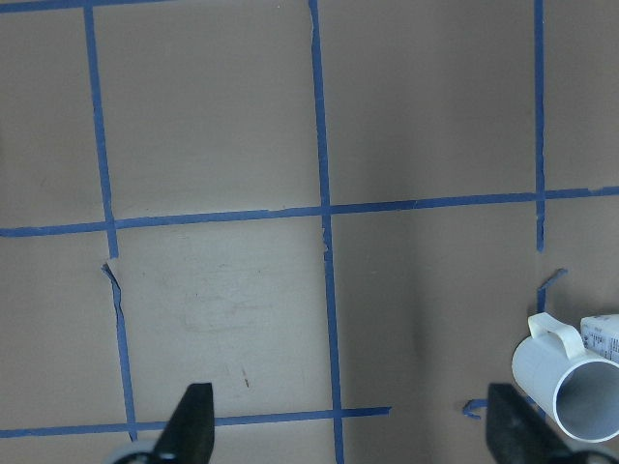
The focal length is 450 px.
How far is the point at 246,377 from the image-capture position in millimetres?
521

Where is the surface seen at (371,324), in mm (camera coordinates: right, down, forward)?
(69, 104, 516)

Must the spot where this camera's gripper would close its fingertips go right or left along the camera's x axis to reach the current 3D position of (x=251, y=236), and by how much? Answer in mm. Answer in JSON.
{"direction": "left", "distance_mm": 80}

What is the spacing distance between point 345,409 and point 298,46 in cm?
41.4

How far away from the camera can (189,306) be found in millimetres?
512

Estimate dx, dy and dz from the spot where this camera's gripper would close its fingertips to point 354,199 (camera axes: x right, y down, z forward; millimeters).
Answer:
(35, -96, 340)

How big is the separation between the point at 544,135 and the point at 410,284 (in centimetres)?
22.1

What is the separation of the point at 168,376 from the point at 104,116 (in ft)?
0.99

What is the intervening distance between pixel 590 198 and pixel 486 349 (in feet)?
0.68

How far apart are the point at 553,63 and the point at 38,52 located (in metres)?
0.56

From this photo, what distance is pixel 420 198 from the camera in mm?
501

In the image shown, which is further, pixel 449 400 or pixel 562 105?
pixel 449 400

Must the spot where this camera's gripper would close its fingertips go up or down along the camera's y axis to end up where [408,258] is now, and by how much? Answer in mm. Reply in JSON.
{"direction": "up", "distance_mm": 29}

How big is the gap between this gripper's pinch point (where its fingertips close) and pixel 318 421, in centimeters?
40.3

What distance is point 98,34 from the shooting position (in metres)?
0.48

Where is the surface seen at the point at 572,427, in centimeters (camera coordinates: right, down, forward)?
(26.3, 19.6, 45.1)

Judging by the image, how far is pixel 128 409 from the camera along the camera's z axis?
0.52 meters

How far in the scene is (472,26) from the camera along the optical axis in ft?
1.58

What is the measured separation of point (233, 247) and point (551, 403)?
35.9cm

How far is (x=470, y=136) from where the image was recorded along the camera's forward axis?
1.621ft

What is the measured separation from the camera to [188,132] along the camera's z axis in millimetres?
491

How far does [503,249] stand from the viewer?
1.667 ft

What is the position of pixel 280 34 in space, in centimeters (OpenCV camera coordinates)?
(-3.4, -21.4, 48.1)
